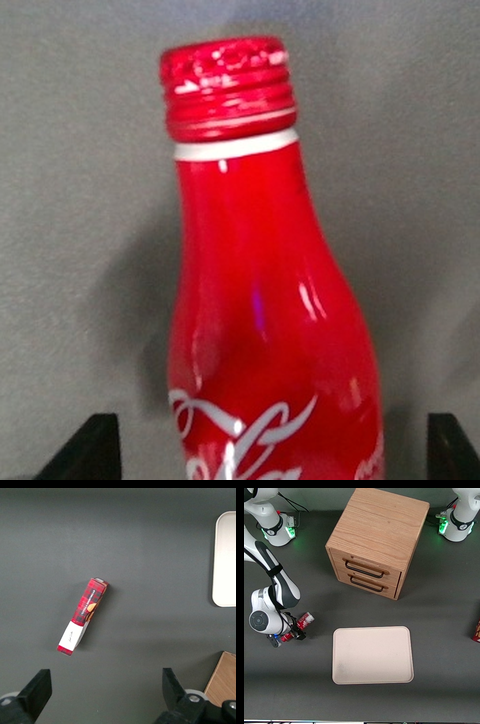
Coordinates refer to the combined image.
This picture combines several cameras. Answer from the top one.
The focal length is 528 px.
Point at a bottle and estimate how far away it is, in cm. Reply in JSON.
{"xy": [262, 326], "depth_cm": 10.8}
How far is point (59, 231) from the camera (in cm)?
13.8
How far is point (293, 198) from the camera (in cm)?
11.2
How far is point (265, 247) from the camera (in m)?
0.11
